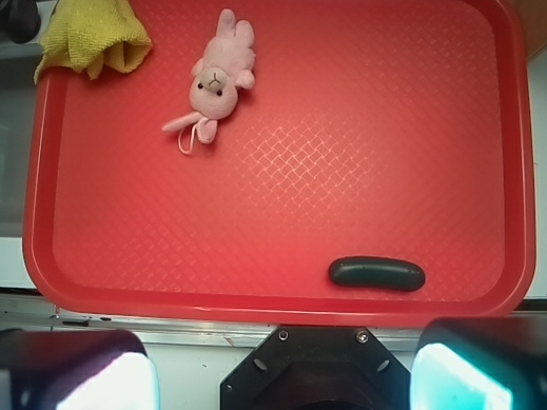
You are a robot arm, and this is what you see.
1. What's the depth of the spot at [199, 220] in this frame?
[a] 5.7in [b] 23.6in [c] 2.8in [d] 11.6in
d
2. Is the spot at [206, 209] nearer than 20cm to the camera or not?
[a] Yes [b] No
b
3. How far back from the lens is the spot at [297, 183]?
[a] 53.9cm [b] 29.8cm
b
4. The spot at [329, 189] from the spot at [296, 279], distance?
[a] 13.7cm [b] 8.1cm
b
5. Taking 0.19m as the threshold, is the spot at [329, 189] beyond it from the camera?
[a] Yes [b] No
a
